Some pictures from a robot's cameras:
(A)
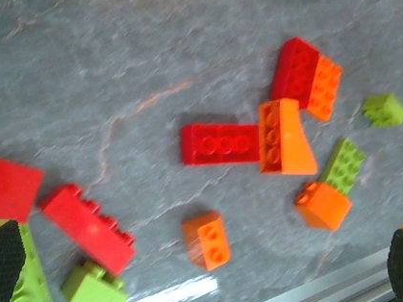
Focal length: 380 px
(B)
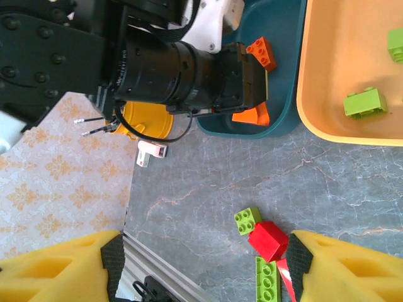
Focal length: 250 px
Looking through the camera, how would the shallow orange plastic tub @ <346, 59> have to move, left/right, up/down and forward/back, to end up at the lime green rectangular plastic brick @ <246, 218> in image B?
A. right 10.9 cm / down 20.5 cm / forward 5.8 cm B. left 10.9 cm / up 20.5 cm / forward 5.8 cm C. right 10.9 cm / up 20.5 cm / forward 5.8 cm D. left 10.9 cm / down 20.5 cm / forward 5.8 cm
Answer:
D
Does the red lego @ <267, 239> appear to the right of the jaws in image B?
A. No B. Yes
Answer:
B
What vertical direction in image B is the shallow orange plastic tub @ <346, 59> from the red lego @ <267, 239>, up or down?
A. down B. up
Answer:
B
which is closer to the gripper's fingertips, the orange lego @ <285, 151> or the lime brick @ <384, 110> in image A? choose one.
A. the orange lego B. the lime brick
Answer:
A
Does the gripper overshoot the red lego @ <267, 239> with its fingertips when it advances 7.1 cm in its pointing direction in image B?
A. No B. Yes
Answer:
A
